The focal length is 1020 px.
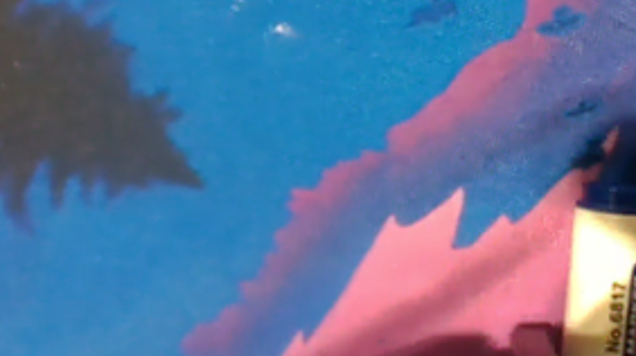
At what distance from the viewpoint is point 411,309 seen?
0.219 m

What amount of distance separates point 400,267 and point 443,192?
0.018 meters

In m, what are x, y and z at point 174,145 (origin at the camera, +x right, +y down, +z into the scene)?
(-0.030, -0.007, 0.221)

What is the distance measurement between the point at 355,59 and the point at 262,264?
48 mm

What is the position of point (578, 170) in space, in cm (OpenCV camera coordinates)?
(5.5, -0.1, 21.3)

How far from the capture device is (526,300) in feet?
0.709

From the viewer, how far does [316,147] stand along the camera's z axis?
0.715ft

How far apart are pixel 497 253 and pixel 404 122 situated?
3.4cm

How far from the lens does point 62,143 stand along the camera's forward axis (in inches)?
8.80

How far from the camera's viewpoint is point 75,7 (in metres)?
0.221

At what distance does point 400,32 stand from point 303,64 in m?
0.022

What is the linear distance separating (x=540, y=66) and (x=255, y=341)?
8.4 centimetres

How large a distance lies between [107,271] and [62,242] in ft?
0.037

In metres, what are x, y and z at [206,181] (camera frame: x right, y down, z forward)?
(-0.023, 0.001, 0.221)

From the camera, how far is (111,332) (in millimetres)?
225

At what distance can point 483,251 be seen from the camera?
8.50 inches

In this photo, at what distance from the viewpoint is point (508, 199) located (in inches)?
8.45

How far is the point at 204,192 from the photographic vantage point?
0.221m
